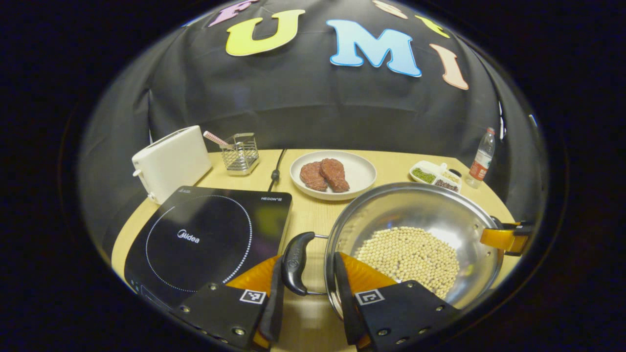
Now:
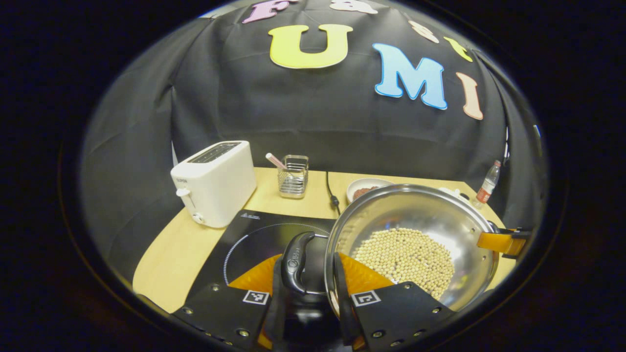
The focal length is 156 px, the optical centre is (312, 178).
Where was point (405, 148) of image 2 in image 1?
[374, 119]
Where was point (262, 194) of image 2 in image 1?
[215, 174]
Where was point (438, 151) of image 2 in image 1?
[417, 122]
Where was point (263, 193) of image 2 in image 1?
[216, 173]
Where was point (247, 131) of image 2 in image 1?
[209, 118]
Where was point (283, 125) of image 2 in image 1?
[240, 108]
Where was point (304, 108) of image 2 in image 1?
[258, 88]
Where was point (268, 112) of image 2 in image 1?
[226, 98]
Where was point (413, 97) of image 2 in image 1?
[376, 64]
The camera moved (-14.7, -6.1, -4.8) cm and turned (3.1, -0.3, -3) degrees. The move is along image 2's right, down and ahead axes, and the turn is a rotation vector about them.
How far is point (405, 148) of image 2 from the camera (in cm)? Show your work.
Same point in image 1: (374, 119)
Lens distortion: too large to triangulate
Depth by eye ≈ 55.7 cm
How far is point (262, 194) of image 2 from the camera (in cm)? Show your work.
Same point in image 1: (215, 174)
Lens distortion: too large to triangulate
Depth by eye ≈ 47.1 cm
